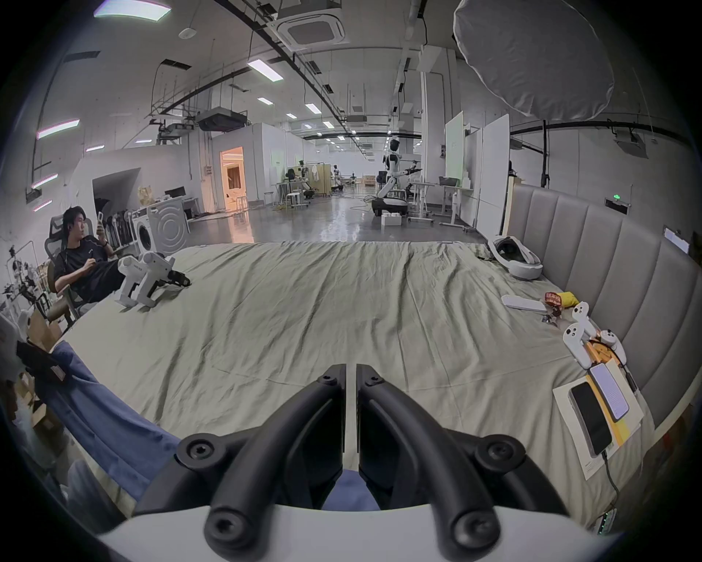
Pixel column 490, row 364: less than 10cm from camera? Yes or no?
No
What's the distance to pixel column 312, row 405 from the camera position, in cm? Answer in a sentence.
The camera sees pixel column 312, row 405 at a depth of 6.9cm.
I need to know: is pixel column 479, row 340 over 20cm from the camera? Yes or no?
Yes
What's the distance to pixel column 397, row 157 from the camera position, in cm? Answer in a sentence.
Relative to the camera, pixel column 397, row 157 sits at a depth of 340.7cm.
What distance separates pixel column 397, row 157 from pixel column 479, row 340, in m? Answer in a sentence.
A string stretched from pixel column 397, row 157 to pixel column 479, row 340 would measure 3.944m.
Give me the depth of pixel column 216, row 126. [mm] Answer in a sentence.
Looking through the camera, pixel column 216, row 126 is about 4348mm away.
